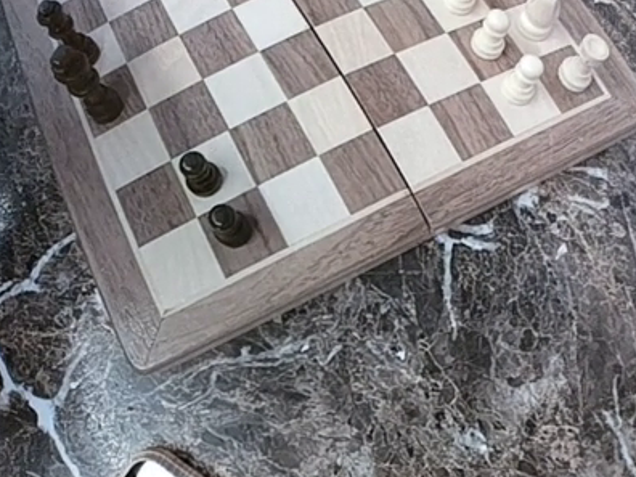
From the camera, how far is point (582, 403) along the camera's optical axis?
0.793 ft

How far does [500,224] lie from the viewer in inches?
10.26

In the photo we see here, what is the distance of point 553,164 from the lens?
240mm

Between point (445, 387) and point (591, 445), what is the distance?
0.276ft

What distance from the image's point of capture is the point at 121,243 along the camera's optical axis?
237 millimetres

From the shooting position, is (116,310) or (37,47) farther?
(37,47)

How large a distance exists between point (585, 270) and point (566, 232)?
2.2 cm

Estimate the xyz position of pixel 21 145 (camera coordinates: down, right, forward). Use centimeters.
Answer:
(-5.5, -16.5, 27.6)

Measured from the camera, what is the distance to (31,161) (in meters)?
0.273

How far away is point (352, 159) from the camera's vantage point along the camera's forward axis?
241 mm

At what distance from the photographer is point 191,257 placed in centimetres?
23.4

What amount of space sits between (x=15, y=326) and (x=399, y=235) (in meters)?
0.199

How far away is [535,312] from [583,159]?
7.8 centimetres

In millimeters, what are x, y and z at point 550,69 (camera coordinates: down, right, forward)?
(-84, 116, 250)

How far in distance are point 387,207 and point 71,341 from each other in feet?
0.547

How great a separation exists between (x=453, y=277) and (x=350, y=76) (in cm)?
10.5

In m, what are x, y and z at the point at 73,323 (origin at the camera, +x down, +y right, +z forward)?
(0.042, -0.123, 0.255)

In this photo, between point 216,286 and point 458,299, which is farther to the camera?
point 458,299

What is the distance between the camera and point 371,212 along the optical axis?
0.774 ft

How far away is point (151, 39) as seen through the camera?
0.258 metres
